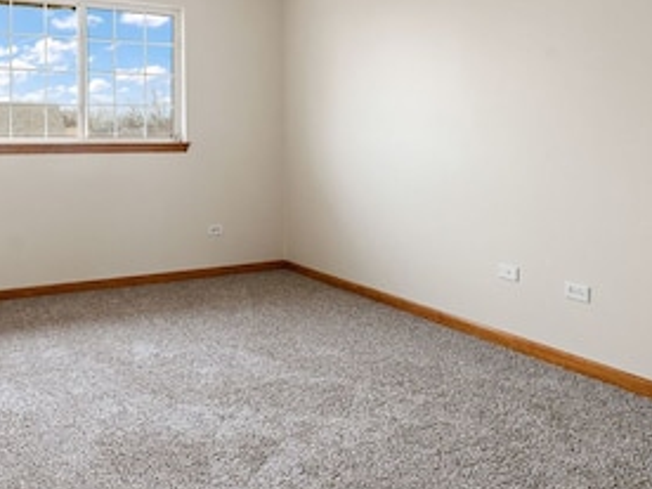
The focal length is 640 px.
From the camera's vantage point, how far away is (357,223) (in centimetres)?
475

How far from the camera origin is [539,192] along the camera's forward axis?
11.3ft

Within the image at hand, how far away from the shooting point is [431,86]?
157 inches

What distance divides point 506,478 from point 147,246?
3.35 metres

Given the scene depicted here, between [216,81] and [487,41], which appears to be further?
[216,81]

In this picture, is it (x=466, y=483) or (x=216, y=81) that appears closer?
(x=466, y=483)

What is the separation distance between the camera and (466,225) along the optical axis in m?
3.87

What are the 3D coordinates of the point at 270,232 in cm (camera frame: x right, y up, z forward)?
(-49, 12, 552)

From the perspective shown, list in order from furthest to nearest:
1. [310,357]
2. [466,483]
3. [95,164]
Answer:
[95,164] → [310,357] → [466,483]

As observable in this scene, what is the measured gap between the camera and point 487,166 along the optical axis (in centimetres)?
368

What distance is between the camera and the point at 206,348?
3.56 m

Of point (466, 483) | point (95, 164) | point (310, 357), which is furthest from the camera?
point (95, 164)

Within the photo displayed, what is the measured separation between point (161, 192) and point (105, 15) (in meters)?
1.44

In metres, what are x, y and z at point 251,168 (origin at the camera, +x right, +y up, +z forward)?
(-0.64, 0.65, 5.33)

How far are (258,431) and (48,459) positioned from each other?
768mm

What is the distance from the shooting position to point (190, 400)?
9.45ft

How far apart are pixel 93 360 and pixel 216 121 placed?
2402 millimetres

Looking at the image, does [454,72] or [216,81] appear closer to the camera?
[454,72]

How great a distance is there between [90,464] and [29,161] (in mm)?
2786

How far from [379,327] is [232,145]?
81.0 inches

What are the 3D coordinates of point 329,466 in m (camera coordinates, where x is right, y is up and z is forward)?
(0.00, -0.74, 2.36)

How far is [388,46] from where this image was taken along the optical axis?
4.26 m

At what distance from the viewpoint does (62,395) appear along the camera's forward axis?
2866mm
